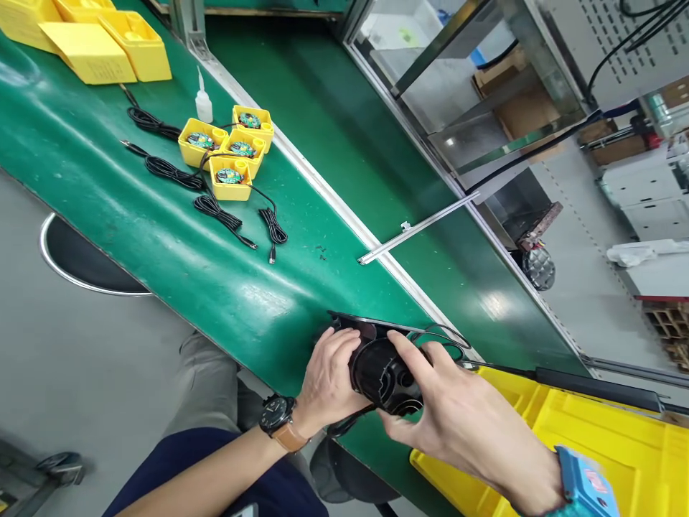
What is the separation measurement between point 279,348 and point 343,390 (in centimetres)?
18.5

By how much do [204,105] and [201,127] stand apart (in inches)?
3.85

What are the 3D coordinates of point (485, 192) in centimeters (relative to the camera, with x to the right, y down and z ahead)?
(52.8, -33.0, 87.4)

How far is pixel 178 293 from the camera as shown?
0.348m

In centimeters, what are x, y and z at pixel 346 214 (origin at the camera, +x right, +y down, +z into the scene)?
(0.3, -13.4, 52.6)

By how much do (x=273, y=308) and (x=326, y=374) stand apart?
0.190m

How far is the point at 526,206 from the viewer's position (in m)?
1.247

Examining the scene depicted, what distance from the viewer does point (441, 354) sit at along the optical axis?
0.800ft

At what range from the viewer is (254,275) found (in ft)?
1.337

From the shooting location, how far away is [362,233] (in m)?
0.539

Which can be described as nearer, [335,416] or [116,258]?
[335,416]

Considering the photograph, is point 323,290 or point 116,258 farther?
point 323,290

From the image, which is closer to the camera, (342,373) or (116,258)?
(342,373)

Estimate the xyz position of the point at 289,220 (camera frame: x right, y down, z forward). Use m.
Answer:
(-0.113, -0.102, 0.458)

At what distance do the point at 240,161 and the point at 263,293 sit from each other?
299 millimetres

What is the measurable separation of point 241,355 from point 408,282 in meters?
0.421

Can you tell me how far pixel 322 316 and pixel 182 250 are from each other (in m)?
0.298

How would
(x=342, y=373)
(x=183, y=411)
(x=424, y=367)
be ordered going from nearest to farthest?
(x=424, y=367)
(x=342, y=373)
(x=183, y=411)

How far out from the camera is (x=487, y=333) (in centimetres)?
71.7

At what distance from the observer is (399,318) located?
549mm

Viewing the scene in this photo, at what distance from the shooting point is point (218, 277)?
38.0 centimetres

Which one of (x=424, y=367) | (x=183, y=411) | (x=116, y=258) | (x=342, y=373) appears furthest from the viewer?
(x=183, y=411)

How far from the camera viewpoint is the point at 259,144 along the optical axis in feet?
1.251
